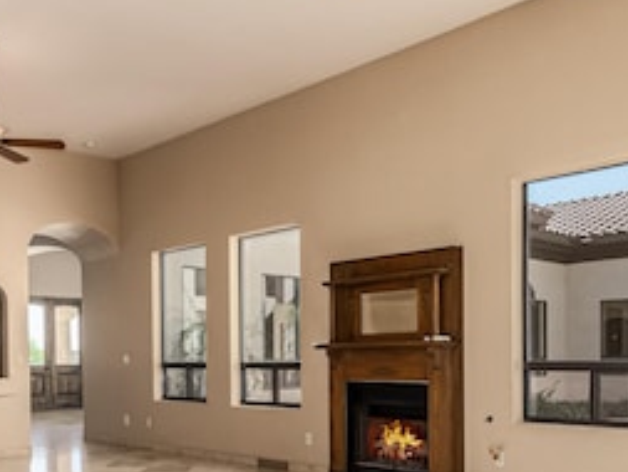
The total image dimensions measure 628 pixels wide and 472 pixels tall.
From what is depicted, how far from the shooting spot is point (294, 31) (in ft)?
22.3

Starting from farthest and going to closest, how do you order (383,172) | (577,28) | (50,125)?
(50,125), (383,172), (577,28)

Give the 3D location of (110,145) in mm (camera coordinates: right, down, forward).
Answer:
(-2732, -1156, 10068)

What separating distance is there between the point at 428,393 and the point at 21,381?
553 centimetres

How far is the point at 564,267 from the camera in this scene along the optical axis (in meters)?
6.16

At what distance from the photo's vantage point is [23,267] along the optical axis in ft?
31.3

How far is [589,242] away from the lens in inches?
238

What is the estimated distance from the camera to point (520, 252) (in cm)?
627

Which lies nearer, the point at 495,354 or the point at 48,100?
the point at 495,354

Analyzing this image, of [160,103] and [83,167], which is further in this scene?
[83,167]

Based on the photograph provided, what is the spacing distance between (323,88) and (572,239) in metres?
3.19

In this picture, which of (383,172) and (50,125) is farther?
(50,125)

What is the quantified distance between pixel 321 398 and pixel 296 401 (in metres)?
0.53

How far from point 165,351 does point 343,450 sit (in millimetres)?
3553

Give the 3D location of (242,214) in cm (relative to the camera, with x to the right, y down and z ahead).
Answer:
(-86, -21, 882)

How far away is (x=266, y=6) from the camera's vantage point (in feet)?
20.6

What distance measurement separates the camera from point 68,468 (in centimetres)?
805

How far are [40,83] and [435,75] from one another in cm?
397

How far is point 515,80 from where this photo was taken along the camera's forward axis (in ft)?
21.2

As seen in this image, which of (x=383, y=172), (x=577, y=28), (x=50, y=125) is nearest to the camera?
(x=577, y=28)

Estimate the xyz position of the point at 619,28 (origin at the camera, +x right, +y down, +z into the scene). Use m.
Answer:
(2.26, -1.49, 5.89)

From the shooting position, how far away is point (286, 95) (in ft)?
27.8

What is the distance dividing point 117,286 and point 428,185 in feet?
17.6
